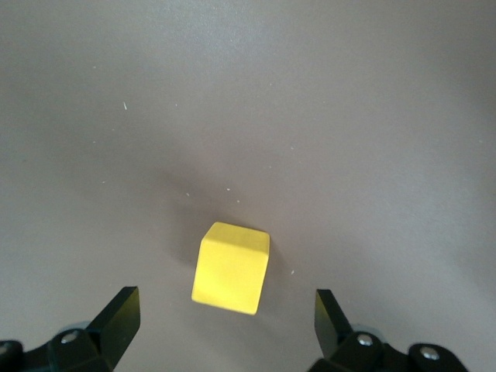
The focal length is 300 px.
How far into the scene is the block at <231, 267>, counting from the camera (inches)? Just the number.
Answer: 8.1
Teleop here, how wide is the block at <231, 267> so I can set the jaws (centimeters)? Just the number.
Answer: 4.7
